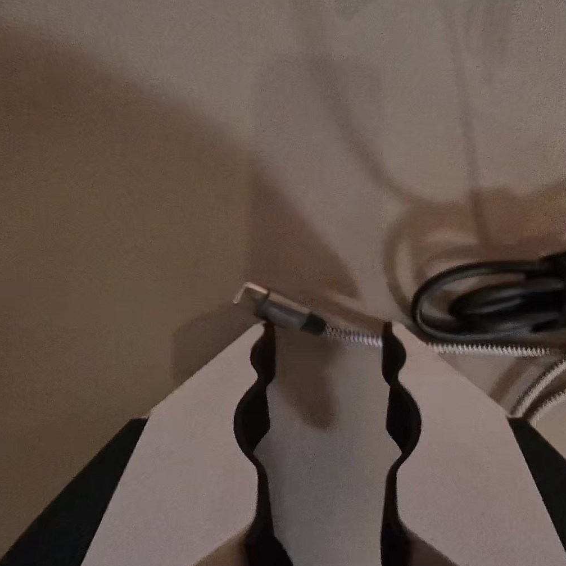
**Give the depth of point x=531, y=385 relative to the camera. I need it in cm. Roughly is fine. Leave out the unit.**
16

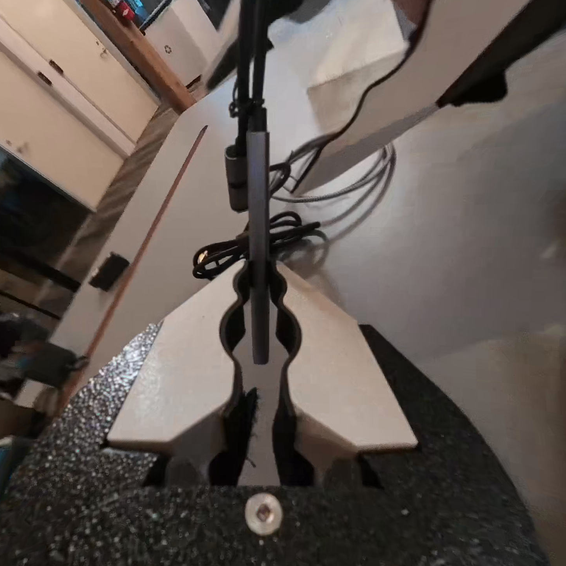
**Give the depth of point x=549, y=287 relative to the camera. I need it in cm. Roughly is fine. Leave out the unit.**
16

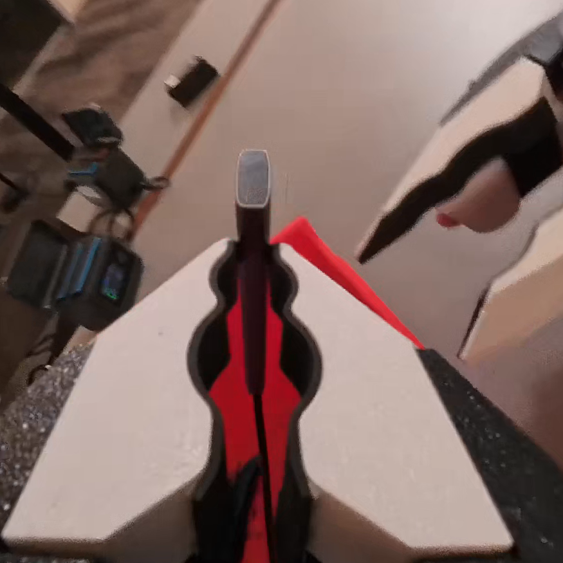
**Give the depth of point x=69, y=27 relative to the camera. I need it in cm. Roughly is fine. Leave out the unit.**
379

